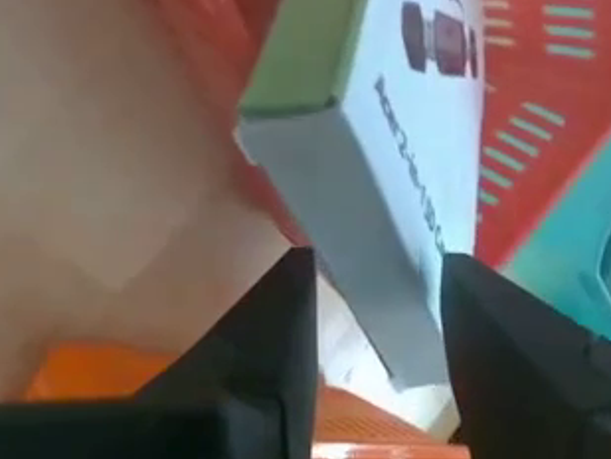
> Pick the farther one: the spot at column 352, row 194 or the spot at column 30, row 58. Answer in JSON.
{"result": "spot at column 30, row 58"}
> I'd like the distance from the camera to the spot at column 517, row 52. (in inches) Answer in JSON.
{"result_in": 7.0}
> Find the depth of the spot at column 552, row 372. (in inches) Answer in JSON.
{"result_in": 2.7}
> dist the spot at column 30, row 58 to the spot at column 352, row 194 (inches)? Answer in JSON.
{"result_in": 3.0}
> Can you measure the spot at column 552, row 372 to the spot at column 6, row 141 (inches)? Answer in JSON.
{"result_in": 4.2}
